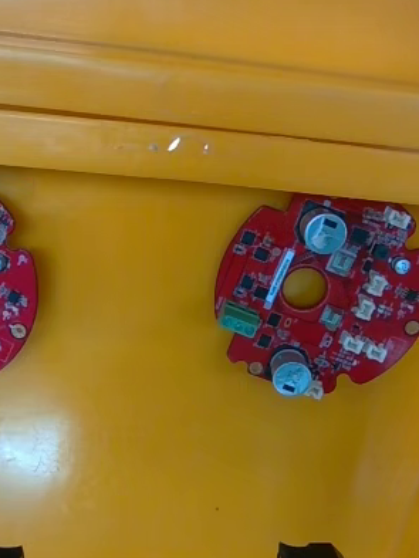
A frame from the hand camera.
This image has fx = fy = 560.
Q1. distance camera the spot at pixel (239, 236)
Reply in plain English.
A1. About 9.3 inches.

Q2. Is the spot at pixel (115, 50) farther from the camera than the spot at pixel (144, 537), or is it the other way around? Reply in plain English.
A2. The farther one is the spot at pixel (144, 537).

Q3. Report the depth value at the spot at pixel (71, 355). Reply in plain English.
A3. Around 9.7 inches.

Q4. distance from camera to the spot at pixel (7, 473)? Reply in plain English.
A4. Roughly 10.4 inches.

Q5. Please report how much more distance separates the camera from the spot at pixel (6, 486) than from the spot at pixel (50, 250). Reply in plain English.
A5. 1.5 inches farther.

